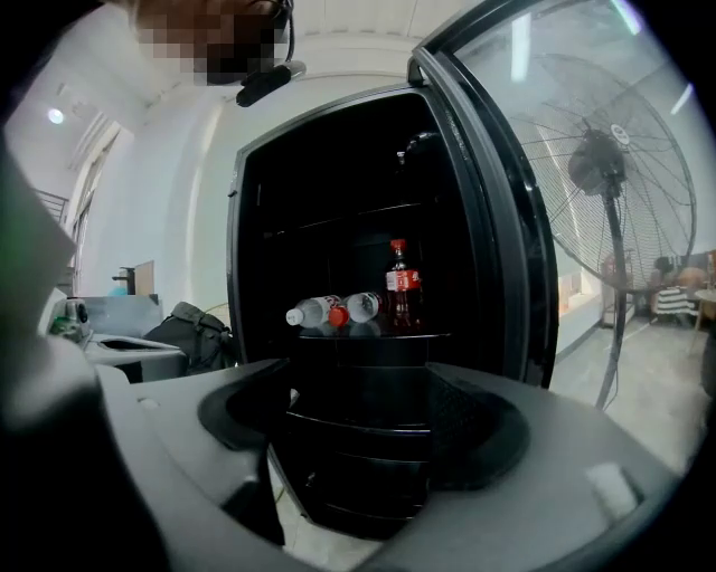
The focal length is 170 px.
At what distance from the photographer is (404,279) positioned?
0.28m

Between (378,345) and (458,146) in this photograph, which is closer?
(458,146)

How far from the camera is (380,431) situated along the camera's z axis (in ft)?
0.69

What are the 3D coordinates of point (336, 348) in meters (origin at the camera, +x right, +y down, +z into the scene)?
(-0.051, 0.210, 0.491)

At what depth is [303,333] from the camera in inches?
12.04

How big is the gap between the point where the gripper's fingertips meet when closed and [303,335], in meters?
0.21

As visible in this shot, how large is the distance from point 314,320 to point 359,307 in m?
0.10

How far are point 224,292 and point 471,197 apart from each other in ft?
3.73

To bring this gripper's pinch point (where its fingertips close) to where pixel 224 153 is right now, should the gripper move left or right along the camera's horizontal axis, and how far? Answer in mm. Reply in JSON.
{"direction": "left", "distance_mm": 948}

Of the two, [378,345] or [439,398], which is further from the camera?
[378,345]

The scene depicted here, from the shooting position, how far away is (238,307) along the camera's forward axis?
240mm

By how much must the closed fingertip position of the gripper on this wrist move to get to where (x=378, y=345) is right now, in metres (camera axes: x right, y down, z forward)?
(0.081, 0.137, 0.352)

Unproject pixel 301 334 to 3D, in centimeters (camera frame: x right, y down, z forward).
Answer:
(-9.6, 10.4, 30.1)

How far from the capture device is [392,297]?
0.30 m

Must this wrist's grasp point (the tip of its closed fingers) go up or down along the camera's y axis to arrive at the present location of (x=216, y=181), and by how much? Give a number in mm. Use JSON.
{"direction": "up", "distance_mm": 735}

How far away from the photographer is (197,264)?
2.834ft

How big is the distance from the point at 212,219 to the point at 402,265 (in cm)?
121.1

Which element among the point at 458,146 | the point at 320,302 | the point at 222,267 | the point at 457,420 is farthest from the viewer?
the point at 222,267

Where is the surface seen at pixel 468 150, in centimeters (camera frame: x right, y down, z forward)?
(12.9, -14.4, 13.8)

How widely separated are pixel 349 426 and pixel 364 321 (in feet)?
0.68

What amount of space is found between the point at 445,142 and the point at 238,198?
32.6 centimetres

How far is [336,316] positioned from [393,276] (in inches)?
4.78

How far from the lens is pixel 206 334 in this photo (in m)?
0.43

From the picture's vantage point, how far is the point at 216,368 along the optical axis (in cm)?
38.0

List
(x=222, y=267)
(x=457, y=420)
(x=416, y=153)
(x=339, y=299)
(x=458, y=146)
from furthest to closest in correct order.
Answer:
(x=222, y=267) > (x=339, y=299) > (x=416, y=153) > (x=458, y=146) > (x=457, y=420)

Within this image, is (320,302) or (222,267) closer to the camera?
(320,302)

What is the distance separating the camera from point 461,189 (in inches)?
5.90
